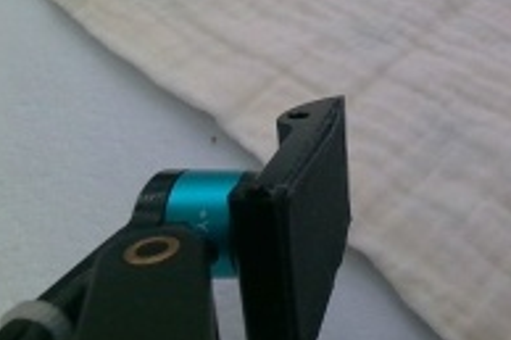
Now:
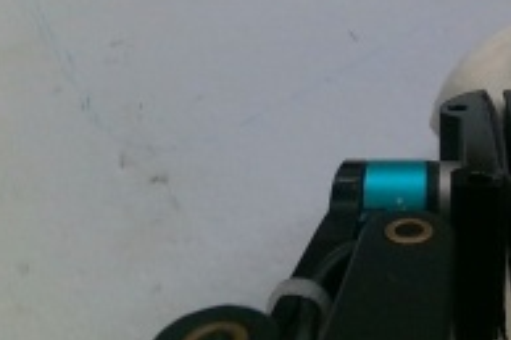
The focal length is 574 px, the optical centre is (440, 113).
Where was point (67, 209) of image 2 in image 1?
out of view
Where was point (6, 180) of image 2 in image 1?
out of view
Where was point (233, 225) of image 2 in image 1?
out of view
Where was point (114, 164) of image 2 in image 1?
out of view
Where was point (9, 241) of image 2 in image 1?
out of view
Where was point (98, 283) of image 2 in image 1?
out of view
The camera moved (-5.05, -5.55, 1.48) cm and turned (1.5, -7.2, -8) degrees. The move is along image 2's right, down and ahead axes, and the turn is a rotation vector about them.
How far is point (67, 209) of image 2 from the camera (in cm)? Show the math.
Match in image 1: out of view, so can't triangulate
Depth ≈ 17.1 cm
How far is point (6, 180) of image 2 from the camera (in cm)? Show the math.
Match in image 1: out of view, so can't triangulate
Depth ≈ 17.7 cm
